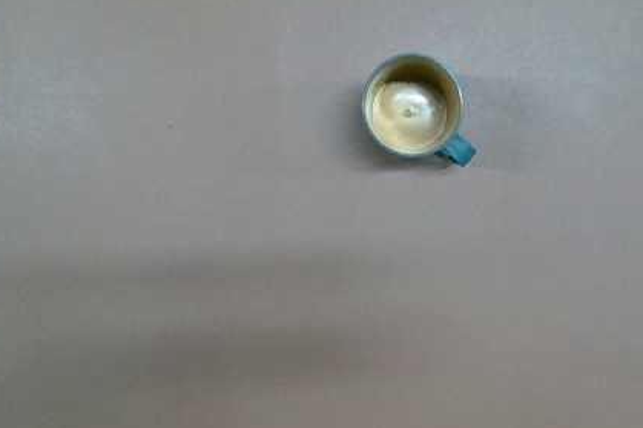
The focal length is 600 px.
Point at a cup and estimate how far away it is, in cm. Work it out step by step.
Location: (412, 95)
Opposite edges: (413, 157), (429, 57)
Apparent span = sqrt((429 - 413)**2 + (157 - 57)**2) = 101 px
Actual span ~ 9.0 cm
Depth = focal length * actual span / apparent span = 600 * 9.0 / 101 = 53.5 cm
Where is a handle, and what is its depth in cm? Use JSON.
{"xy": [459, 152], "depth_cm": 55.0}
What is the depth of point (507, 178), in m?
0.580
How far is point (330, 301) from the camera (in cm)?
60.9
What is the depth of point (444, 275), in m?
0.600
